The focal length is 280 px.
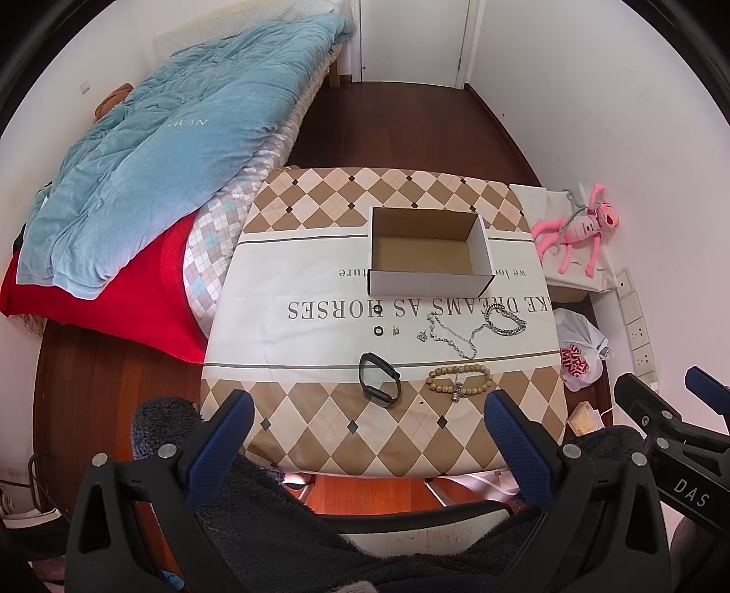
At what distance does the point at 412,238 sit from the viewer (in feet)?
1.553

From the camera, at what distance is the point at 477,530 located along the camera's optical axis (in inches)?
11.60

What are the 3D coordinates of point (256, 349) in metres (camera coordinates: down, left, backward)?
(0.058, 0.166, -0.393)

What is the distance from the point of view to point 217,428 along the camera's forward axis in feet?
0.261

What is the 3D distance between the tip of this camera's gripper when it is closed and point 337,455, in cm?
25.8

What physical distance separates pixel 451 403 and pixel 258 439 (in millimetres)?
272

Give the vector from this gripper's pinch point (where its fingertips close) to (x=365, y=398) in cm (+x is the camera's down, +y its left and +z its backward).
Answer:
(8.5, 0.2, -23.5)

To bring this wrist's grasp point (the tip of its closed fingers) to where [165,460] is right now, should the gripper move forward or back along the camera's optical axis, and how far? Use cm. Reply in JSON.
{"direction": "back", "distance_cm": 7.3}

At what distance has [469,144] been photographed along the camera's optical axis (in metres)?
1.344

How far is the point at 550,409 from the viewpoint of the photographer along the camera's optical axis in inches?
13.79

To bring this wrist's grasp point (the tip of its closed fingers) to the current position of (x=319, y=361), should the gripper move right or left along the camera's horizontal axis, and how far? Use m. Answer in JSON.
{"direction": "left", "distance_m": 0.067}

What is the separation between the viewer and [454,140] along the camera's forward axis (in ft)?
4.446

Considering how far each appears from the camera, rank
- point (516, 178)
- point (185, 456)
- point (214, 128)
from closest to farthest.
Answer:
point (185, 456), point (214, 128), point (516, 178)

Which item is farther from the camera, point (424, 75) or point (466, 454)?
point (424, 75)

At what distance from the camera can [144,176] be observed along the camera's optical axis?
342 mm

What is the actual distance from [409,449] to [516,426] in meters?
0.292

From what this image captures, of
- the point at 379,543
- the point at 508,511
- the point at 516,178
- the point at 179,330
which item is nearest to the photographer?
the point at 379,543

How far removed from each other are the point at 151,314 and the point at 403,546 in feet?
2.095

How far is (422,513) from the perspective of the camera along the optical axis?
0.336 m

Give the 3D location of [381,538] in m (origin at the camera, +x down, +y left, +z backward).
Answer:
(0.322, -0.020, -0.297)

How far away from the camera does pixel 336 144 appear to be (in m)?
1.308

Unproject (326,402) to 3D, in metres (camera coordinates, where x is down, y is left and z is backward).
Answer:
(0.125, 0.054, -0.362)

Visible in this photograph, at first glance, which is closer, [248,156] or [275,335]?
[275,335]

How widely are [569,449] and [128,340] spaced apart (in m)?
1.322

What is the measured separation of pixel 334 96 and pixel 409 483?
2286 mm

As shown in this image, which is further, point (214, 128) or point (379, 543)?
point (214, 128)

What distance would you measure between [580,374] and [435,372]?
24.25 inches
